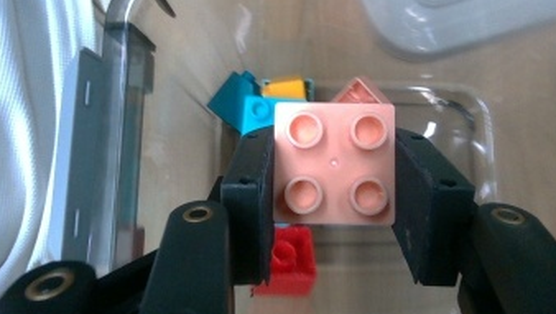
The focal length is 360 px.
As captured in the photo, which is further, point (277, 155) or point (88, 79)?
point (88, 79)

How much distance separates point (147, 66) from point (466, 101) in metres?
0.221

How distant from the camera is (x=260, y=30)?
0.267 m

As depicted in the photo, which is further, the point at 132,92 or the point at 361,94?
the point at 361,94

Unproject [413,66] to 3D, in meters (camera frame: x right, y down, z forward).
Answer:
(0.102, -0.068, 0.260)

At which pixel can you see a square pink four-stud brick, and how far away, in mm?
(334, 165), 102 mm

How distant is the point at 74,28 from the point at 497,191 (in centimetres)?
34.1

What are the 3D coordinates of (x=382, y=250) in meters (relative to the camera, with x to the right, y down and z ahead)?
(0.073, 0.065, 0.247)

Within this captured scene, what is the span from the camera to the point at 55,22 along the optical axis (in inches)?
10.90

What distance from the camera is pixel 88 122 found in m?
0.148

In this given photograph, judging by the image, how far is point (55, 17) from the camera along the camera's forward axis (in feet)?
0.910

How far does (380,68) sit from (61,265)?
0.243m

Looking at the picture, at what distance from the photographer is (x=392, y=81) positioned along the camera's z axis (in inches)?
10.20

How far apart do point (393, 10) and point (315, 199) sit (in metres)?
0.220

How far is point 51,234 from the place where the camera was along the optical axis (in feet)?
0.462

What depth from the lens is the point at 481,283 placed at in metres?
0.067

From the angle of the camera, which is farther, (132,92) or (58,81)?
(58,81)

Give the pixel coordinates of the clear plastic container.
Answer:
(124,50)

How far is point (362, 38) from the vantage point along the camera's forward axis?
0.263 meters
